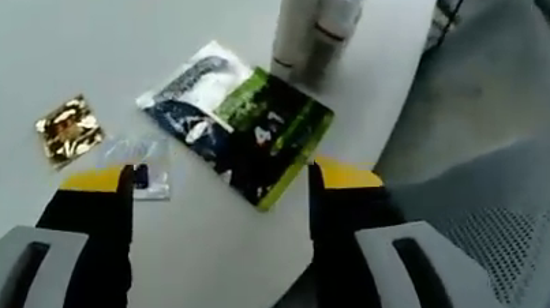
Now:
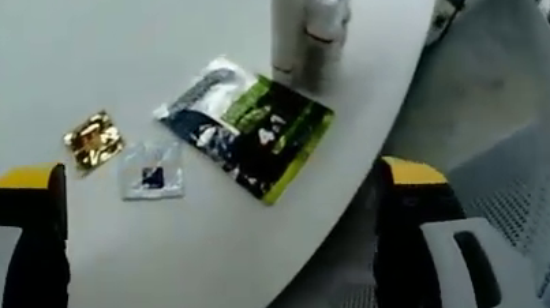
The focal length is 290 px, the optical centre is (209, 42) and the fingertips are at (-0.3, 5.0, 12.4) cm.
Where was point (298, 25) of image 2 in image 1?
[309, 17]
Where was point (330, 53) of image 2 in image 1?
[338, 51]
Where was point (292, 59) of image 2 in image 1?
[296, 53]
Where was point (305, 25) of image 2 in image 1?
[316, 18]
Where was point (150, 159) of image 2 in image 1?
[132, 154]
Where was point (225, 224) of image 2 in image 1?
[216, 231]
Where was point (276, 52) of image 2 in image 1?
[279, 44]
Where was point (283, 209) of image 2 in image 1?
[278, 216]
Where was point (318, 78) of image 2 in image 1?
[320, 75]
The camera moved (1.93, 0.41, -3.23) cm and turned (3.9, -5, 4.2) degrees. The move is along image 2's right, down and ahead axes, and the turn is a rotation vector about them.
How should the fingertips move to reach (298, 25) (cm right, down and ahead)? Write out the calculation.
In image 1: (309, 17)
Lens distortion: small
With the camera's turn undone = (309, 17) rotated by (-3.9, 5, -4.2) degrees = (336, 28)
Shift in x = 336 - 298 = 38 px
Pixels from centre = 336 - 209 = 127 px
Depth = (focal length · move right - pixels from centre · move ahead) / shift = (290 · 1.93 - 127 · (-3.23)) / 38 = (559.7 - (-410.21)) / 38 = 969.91 / 38 = 25.5 cm
Right of the camera ≈ 8.0 cm
Down from the camera ≈ -1.5 cm
From the fingertips = (right, down, depth) - fingertips = (8.0, -1.5, 25.5) - (-0.3, 5.0, 12.4) = (8.3, -6.5, 13.1) cm
Between the fingers? no
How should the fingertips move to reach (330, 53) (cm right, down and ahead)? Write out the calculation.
In image 1: (338, 51)
Lens distortion: small
With the camera's turn undone = (338, 51) rotated by (-3.9, 5, -4.2) degrees = (371, 61)
Shift in x = 371 - 330 = 41 px
Pixels from centre = 371 - 209 = 162 px
Depth = (focal length · move right - pixels from centre · move ahead) / shift = (290 · 1.93 - 162 · (-3.23)) / 41 = (559.7 - (-523.26)) / 41 = 1082.96 / 41 = 26.4 cm
Right of the camera ≈ 11.7 cm
Down from the camera ≈ 1.1 cm
From the fingertips = (right, down, depth) - fingertips = (11.7, 1.1, 26.4) - (-0.3, 5.0, 12.4) = (12.0, -3.9, 14.0) cm
Between the fingers? no
